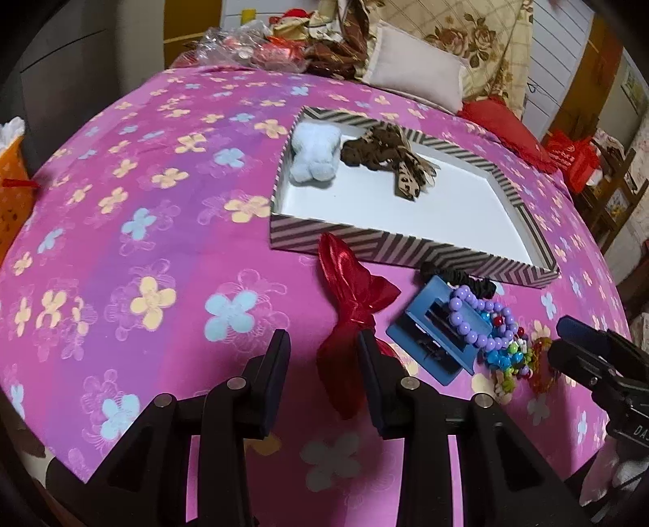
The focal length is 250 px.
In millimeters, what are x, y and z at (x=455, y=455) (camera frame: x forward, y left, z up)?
(122, -92, -129)

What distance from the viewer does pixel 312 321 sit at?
165 mm

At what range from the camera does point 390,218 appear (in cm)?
23.3

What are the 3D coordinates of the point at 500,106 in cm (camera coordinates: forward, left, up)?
(63.7, -69.6, 65.9)

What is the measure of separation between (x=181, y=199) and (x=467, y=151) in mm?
399

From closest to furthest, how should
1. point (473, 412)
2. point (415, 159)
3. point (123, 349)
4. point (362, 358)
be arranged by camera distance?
point (473, 412) → point (362, 358) → point (123, 349) → point (415, 159)

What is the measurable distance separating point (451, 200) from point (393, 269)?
0.519 feet

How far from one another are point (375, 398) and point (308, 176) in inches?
7.90

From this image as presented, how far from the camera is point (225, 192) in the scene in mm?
219

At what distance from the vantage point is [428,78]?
0.658m

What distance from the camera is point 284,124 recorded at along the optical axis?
12.17 inches

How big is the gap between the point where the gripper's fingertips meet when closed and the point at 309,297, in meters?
0.049

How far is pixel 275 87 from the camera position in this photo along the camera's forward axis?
1.430 feet

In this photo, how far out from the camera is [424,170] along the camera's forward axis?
0.241 m

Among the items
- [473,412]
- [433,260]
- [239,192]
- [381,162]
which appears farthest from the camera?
[381,162]

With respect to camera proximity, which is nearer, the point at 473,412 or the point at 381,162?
the point at 473,412

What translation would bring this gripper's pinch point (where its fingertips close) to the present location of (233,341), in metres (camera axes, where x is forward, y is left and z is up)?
(0.017, 0.058, -0.009)

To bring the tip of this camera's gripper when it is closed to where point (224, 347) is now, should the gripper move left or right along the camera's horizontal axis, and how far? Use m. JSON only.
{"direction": "left", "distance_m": 0.064}

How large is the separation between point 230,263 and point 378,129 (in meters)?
0.243

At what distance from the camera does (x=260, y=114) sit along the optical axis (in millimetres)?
336

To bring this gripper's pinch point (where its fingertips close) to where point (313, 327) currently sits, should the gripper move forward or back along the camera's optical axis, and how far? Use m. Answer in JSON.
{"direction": "forward", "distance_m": 0.032}

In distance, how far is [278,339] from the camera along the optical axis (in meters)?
0.109

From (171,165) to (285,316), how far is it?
23.0 centimetres

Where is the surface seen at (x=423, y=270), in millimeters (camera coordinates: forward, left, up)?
(185, -77, 1)

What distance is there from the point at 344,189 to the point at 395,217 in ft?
0.194

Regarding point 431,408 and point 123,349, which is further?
point 123,349
